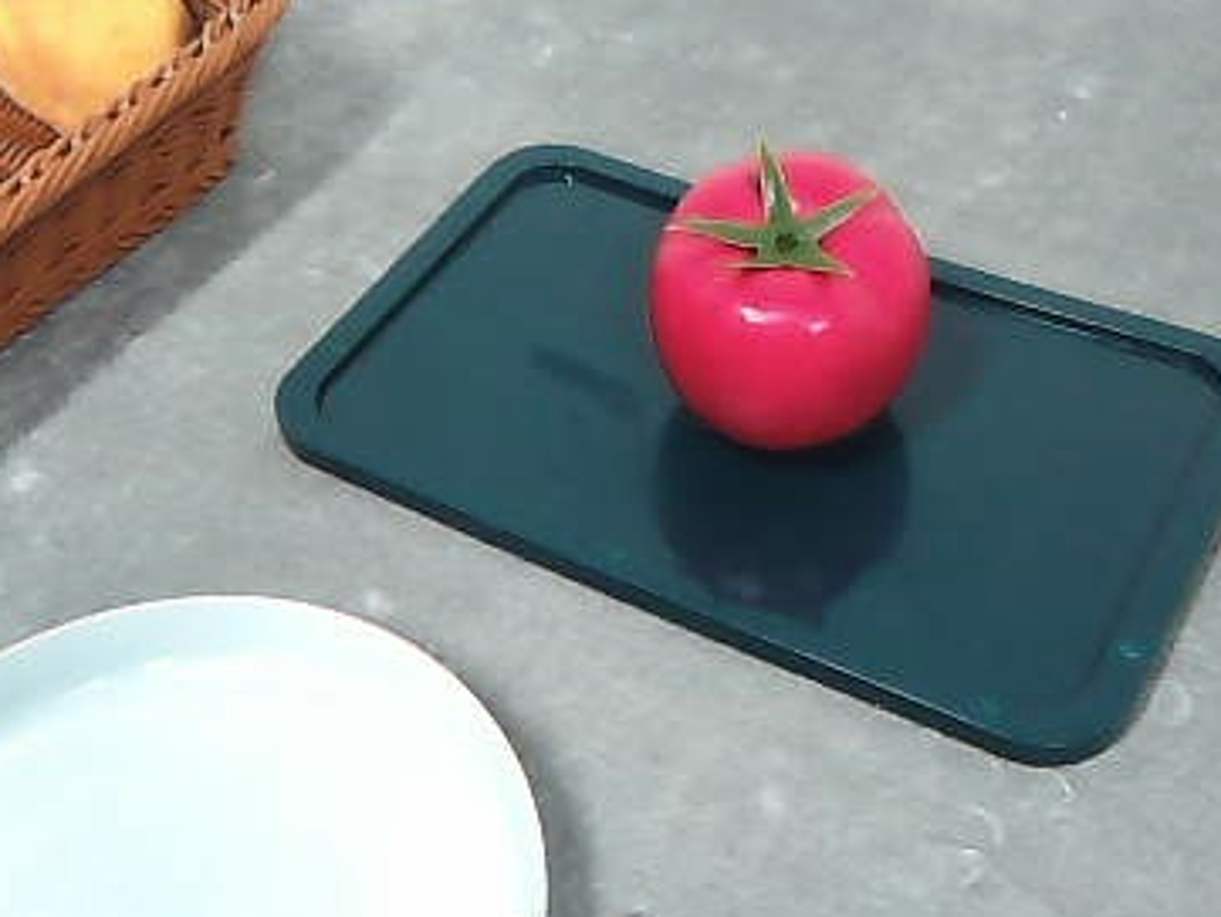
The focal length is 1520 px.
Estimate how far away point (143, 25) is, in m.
0.504
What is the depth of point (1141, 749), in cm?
38.1
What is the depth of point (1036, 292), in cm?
47.5
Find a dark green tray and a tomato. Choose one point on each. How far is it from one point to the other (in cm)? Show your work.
Dark green tray: pixel (982, 563), depth ~ 41.4 cm
Tomato: pixel (789, 275), depth ~ 40.1 cm
Difference across the image ~ 9.3 cm
Depth difference = 41.4 - 40.1 = 1.3 cm
Straight-line distance = sqrt(difference across the image**2 + depth difference**2) = sqrt(9.3**2 + 1.3**2) = 9.4 cm
